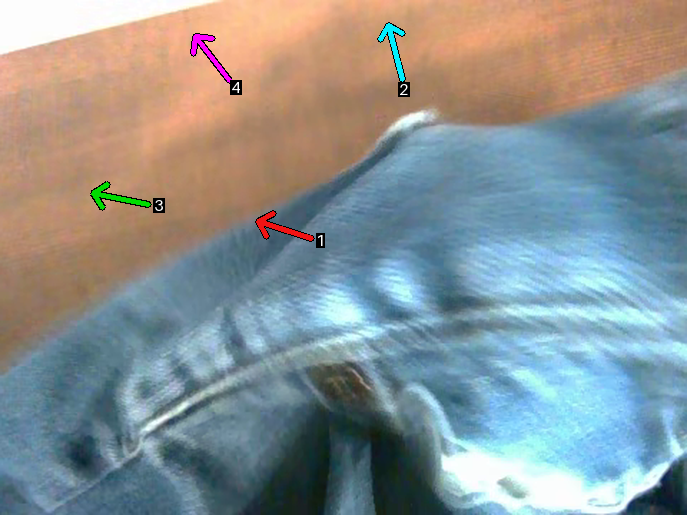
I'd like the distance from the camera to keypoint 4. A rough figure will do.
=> 29 cm
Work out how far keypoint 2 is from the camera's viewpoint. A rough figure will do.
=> 28 cm
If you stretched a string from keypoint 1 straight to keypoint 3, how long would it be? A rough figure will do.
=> 10 cm
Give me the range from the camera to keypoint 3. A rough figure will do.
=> 27 cm
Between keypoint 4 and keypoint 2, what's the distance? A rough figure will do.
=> 12 cm
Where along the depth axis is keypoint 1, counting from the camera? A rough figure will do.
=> 25 cm
